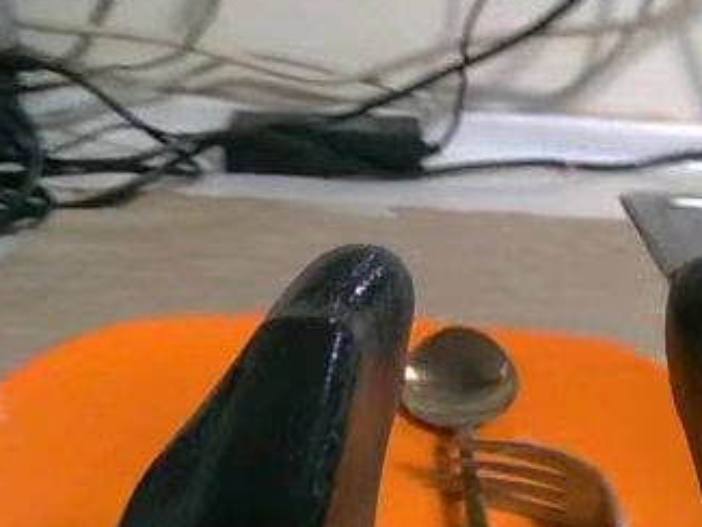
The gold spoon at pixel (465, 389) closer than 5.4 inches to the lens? No
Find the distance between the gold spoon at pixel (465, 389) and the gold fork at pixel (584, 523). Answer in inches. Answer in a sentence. The estimated distance from the gold fork at pixel (584, 523) to the gold spoon at pixel (465, 389) is 3.0 inches.
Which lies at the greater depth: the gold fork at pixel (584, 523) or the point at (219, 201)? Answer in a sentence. Between the point at (219, 201) and the gold fork at pixel (584, 523), the one that lies farther from the camera is the point at (219, 201).
